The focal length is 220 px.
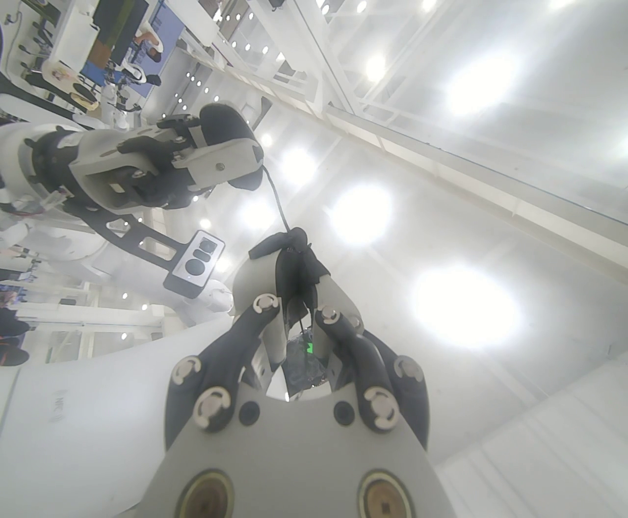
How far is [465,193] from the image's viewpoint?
11.504 feet

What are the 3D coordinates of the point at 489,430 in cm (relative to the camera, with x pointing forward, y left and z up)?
(337.7, -289.8, -267.9)

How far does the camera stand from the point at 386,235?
14.001 ft

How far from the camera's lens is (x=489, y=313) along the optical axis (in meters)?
3.491

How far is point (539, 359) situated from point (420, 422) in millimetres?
4843

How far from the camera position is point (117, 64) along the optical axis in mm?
2193

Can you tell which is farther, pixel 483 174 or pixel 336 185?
pixel 336 185

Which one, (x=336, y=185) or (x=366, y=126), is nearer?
(x=366, y=126)

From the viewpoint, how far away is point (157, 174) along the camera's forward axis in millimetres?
137

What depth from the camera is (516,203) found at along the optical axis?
290.0 cm

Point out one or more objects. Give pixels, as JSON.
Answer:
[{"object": "tie", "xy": [280, 211]}]

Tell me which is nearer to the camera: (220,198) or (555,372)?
(555,372)

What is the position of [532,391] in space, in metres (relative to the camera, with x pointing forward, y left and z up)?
(3.211, -3.382, -1.965)

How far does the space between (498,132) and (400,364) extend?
438.6cm

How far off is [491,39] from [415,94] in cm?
104.5

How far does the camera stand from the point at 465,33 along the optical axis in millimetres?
3363

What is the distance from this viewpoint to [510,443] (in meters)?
3.191

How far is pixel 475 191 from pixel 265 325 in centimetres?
426.8
